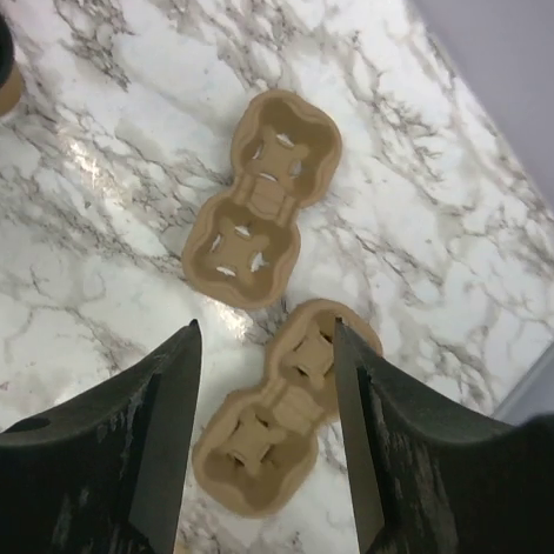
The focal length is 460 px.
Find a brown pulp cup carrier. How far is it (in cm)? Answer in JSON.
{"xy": [241, 248], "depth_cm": 48.3}
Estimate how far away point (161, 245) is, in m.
0.461
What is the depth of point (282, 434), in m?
0.474
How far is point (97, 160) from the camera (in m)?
0.442
